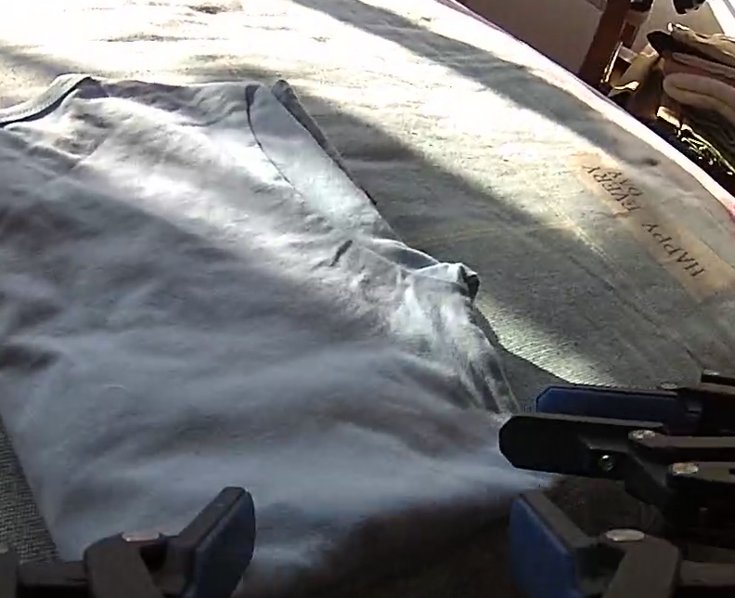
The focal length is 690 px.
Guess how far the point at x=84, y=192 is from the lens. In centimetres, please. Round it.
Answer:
About 27 cm.
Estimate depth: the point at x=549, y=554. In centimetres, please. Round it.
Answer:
Roughly 10 cm from the viewpoint.
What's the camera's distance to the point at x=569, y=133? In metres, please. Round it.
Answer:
0.54 m from the camera.
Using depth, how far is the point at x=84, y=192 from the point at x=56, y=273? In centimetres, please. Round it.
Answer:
Somewhere around 5 cm.
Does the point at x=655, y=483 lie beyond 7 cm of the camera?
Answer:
yes
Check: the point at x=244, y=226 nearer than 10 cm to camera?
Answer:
no
